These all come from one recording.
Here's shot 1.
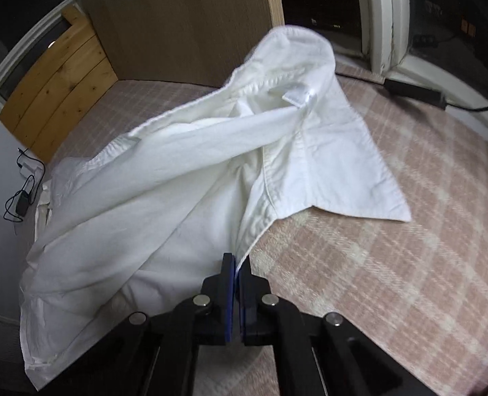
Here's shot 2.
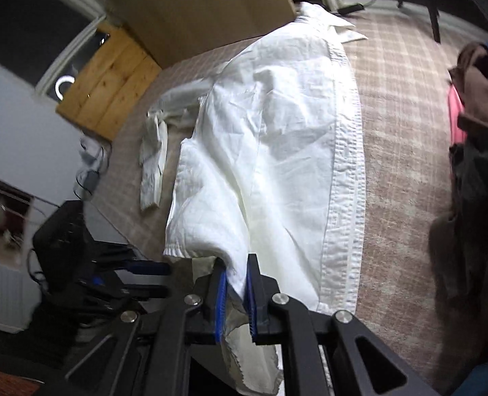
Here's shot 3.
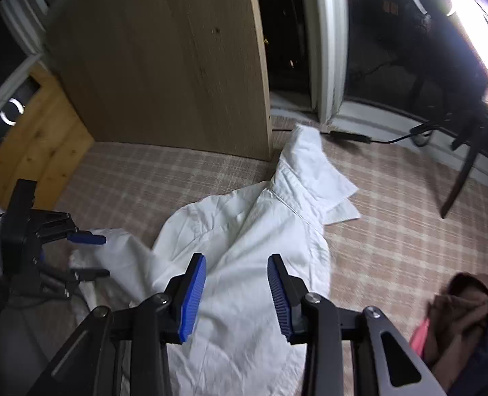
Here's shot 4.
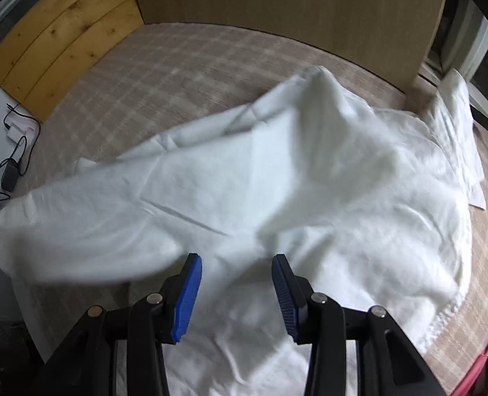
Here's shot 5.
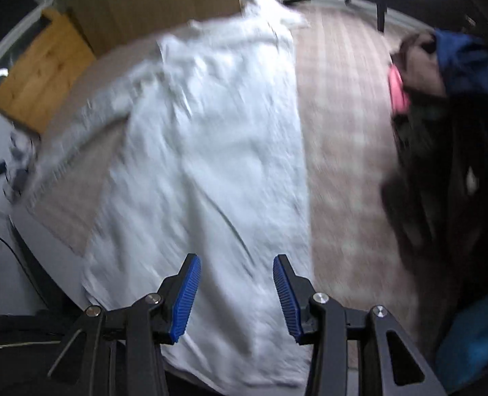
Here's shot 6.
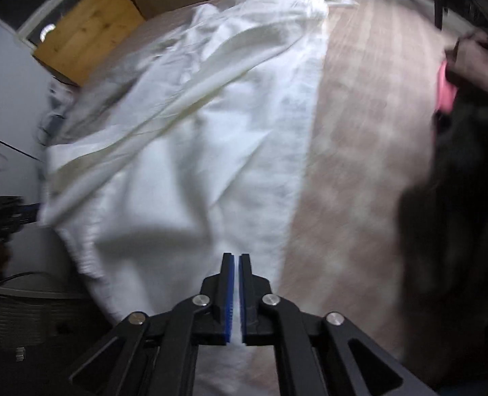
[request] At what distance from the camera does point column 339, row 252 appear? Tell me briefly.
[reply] Around 0.130 metres.
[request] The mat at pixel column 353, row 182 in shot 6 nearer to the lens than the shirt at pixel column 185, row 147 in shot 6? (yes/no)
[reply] Yes.
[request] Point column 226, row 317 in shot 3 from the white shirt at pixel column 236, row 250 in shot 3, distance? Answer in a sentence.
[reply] It comes to 0.085 metres.
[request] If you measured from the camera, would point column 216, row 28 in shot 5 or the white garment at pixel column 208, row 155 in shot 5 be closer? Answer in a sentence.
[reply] The white garment at pixel column 208, row 155 in shot 5 is closest.
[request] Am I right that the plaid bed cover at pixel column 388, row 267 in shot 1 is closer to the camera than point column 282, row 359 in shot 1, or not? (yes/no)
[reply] No.
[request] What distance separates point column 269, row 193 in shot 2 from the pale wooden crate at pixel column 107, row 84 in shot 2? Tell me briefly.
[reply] Best guess: 0.692 metres.
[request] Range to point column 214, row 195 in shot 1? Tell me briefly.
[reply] About 0.147 metres.
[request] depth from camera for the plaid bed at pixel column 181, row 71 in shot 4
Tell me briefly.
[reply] 0.187 metres from the camera.
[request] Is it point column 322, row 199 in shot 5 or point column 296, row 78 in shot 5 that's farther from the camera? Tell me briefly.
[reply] Point column 296, row 78 in shot 5, I'd say.
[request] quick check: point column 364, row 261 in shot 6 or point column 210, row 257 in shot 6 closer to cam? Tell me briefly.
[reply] Looks like point column 364, row 261 in shot 6.
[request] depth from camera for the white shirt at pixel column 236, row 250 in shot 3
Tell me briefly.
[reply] Roughly 0.256 metres.
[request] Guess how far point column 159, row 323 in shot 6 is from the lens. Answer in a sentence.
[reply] Its depth is about 0.064 metres.
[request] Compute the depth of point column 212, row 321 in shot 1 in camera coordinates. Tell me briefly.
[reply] 0.069 metres, roughly.
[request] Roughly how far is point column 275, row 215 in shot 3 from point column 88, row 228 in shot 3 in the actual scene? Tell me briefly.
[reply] About 0.376 metres.
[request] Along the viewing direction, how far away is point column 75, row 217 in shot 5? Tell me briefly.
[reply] Roughly 0.226 metres from the viewpoint.
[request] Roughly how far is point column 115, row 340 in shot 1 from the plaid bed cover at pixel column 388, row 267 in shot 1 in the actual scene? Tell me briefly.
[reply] Around 0.143 metres.
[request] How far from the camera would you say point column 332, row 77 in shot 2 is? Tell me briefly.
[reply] About 0.213 metres.
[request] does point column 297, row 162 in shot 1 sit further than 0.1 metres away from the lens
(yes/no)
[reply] Yes.
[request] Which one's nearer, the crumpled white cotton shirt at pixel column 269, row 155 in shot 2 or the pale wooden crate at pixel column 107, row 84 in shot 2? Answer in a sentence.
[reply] The crumpled white cotton shirt is closer to the camera.
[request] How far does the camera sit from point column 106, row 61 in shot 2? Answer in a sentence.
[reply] It's roughly 0.475 metres from the lens.
